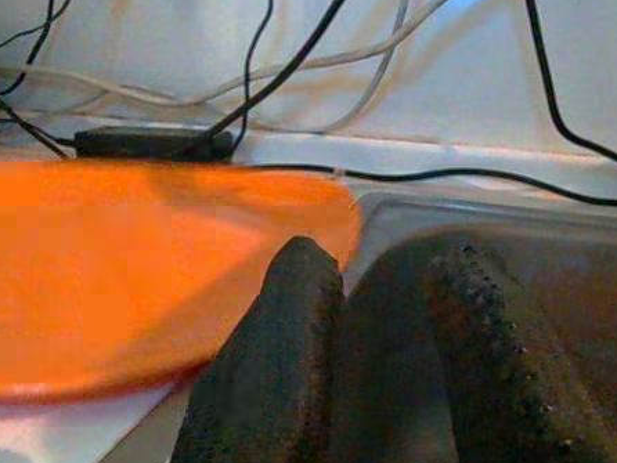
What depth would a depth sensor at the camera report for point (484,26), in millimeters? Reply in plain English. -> About 446 millimetres from the camera.
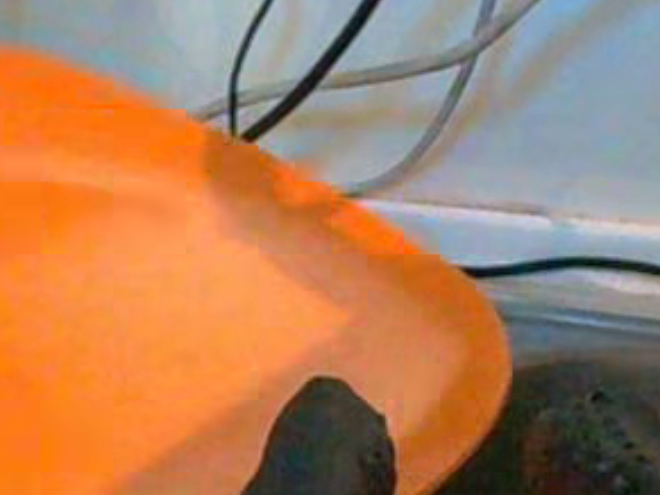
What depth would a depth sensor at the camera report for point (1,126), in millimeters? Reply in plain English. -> About 297 millimetres from the camera.
